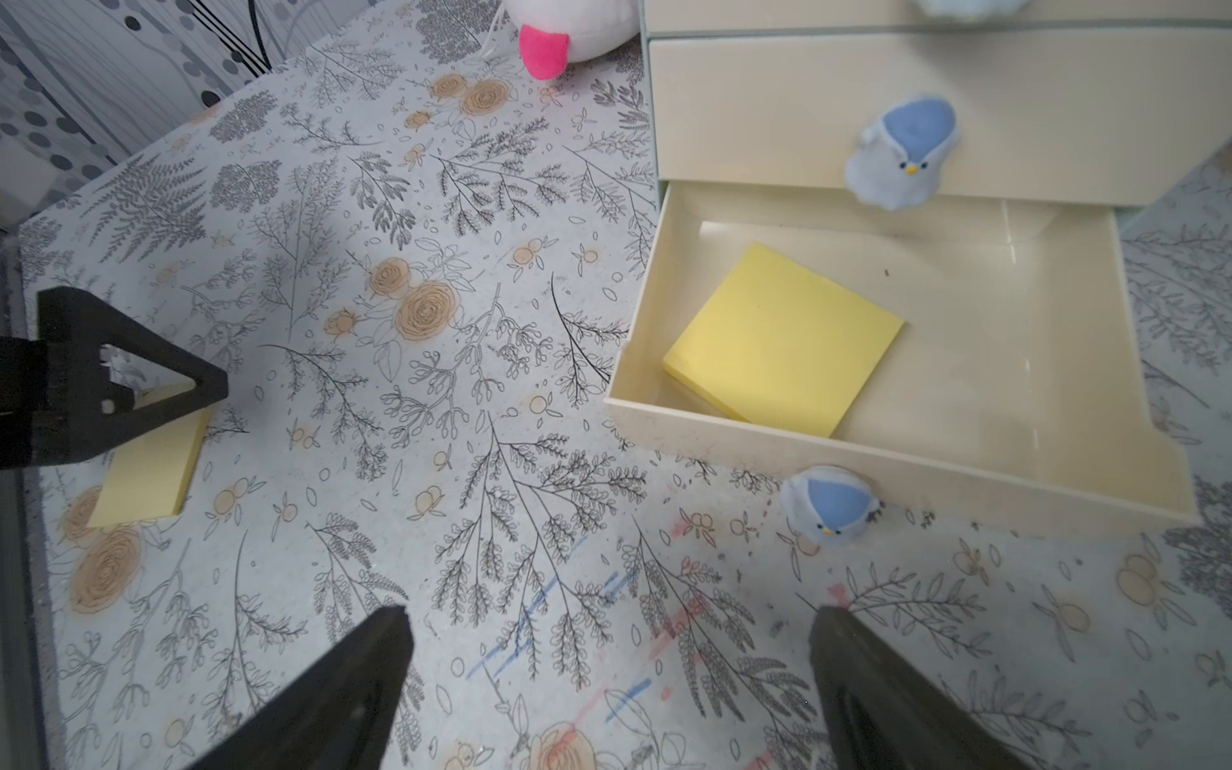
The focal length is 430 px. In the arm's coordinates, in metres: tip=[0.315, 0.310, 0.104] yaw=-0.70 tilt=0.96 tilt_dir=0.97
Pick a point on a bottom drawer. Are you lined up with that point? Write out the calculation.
Bottom drawer: pixel (994, 426)
Where the gripper would land if lowered vertically: (643, 632)
Error right in the image ≈ 0.150 m
Error up in the image ≈ 0.072 m
Image right, in the arm's axes = (cos(yaw), sin(yaw)) = (cos(-0.70), sin(-0.70)) = (0.765, -0.644)
Image up, in the arm's axes = (-sin(yaw), cos(yaw)) = (0.644, 0.765)
Move = error right × image right + error up × image up = 0.150 × (0.765, -0.644) + 0.072 × (0.644, 0.765) = (0.161, -0.042) m
Goal = tip + move = (0.315, 0.310) + (0.161, -0.042) = (0.476, 0.268) m
Distance to move = √(0.161² + (-0.042)²) = 0.166 m
Lined up (within 0.02 m)? 0.166 ≥ 0.02, so no
